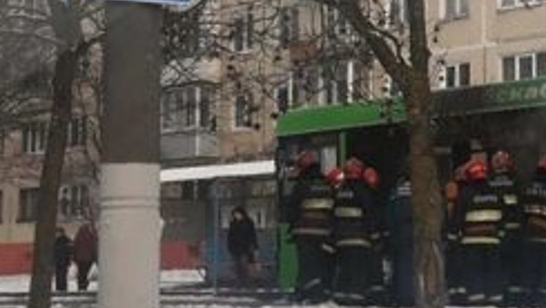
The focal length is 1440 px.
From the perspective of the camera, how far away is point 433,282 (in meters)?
9.00

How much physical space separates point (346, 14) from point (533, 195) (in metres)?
7.13

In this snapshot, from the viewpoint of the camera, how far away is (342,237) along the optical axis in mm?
16411

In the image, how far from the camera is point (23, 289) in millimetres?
28932

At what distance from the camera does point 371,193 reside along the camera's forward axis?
54.0 feet

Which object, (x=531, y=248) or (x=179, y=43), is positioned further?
(x=531, y=248)

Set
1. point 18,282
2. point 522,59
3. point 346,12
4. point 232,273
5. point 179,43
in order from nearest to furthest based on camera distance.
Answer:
point 346,12 → point 179,43 → point 232,273 → point 18,282 → point 522,59

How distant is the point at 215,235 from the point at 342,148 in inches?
263

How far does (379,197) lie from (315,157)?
1.60 meters

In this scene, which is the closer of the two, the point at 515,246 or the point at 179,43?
the point at 179,43

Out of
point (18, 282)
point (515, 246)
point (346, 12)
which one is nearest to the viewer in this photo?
point (346, 12)

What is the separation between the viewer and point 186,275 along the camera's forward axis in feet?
122

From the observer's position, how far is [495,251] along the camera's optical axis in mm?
15801

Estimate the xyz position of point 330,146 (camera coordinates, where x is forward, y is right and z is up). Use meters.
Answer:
(20.21, 0.81, 0.11)

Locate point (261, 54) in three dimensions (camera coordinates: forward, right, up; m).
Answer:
(11.12, -0.09, 0.77)

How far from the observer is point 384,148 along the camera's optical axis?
753 inches

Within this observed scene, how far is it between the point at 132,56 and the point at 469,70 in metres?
37.4

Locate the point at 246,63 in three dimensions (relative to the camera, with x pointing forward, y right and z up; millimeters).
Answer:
(10936, -203, 685)

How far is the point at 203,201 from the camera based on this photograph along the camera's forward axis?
33254 mm

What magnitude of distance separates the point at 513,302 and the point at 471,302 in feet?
1.59

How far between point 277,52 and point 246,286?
16210 mm

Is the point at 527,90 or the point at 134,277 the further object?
the point at 527,90

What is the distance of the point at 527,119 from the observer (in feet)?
60.1
